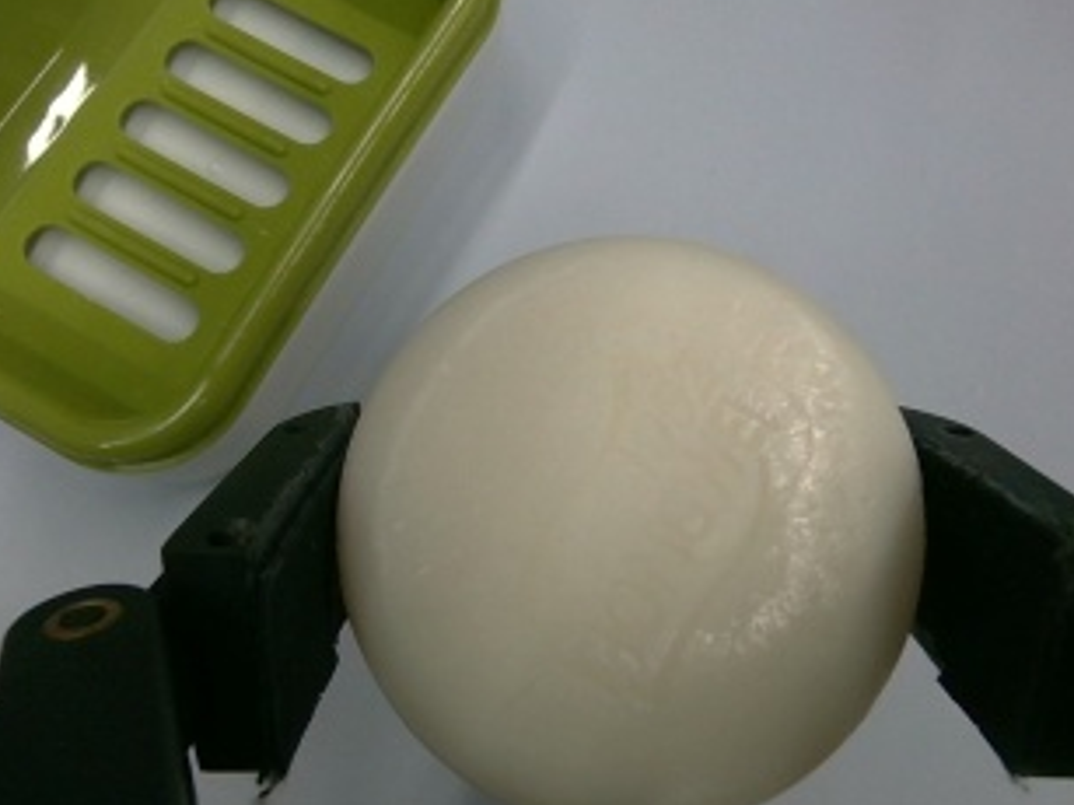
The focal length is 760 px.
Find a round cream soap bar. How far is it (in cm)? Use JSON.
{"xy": [634, 526], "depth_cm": 7.4}
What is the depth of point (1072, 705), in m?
0.069
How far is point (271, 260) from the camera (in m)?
0.135
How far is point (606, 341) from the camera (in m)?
0.079
